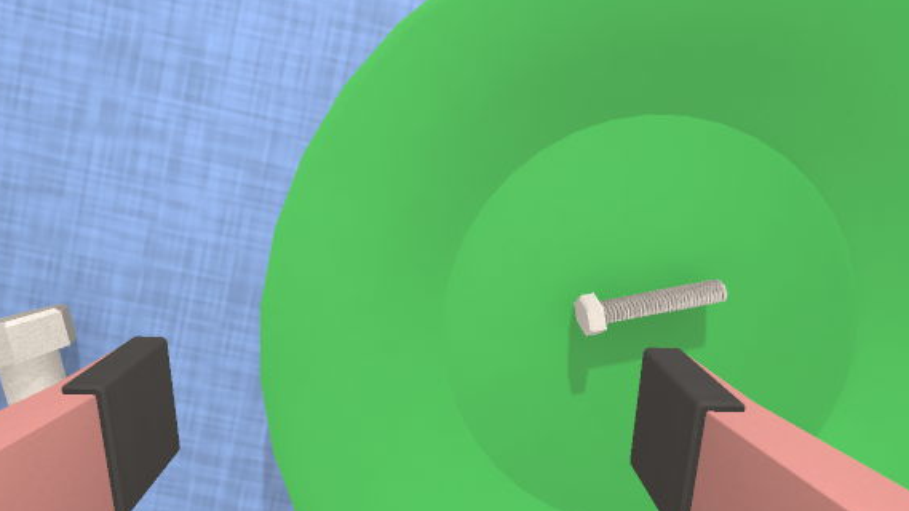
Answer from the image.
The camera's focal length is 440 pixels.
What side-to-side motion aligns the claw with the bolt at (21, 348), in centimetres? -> 9 cm left
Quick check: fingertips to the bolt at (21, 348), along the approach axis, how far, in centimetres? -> 1 cm
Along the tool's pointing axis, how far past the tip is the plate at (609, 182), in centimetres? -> 4 cm
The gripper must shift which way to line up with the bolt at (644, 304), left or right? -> right
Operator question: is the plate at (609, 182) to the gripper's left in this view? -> no
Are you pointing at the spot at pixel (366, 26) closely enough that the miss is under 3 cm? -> no
